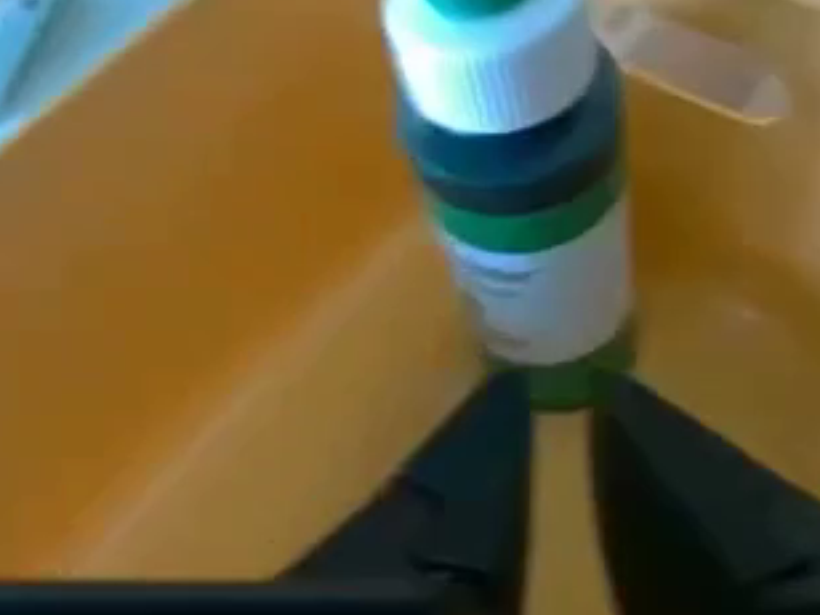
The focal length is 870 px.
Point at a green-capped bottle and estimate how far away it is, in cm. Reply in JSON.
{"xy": [507, 70], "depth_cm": 9.8}
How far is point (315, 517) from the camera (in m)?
0.179
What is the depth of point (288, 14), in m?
0.170
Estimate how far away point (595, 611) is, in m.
0.160
